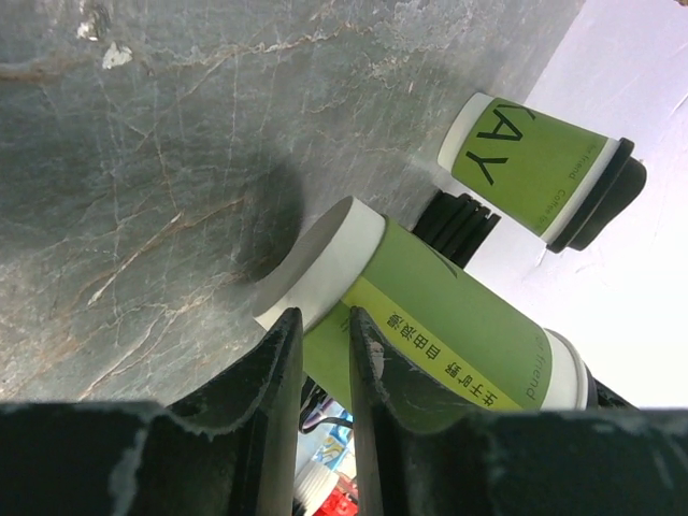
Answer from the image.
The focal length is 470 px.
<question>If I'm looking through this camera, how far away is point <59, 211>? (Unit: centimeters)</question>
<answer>9.1</answer>
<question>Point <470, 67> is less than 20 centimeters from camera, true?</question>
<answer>Nope.</answer>
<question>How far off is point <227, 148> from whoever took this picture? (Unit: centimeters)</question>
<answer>12.7</answer>
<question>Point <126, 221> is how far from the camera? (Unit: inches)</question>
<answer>4.3</answer>
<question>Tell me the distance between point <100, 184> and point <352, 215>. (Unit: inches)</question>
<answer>3.5</answer>
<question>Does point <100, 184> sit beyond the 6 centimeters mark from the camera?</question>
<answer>Yep.</answer>
